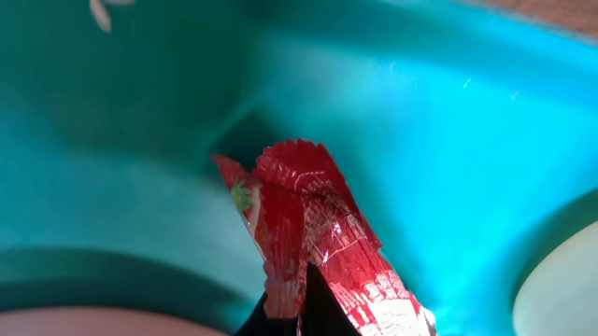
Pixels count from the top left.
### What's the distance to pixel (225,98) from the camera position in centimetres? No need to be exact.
8 centimeters

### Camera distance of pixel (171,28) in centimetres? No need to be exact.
7 centimeters

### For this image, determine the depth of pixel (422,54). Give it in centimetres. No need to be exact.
8 centimeters

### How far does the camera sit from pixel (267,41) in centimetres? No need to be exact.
7 centimeters

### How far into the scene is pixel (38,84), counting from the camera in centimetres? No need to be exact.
7 centimeters

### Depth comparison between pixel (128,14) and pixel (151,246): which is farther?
Pixel (151,246)

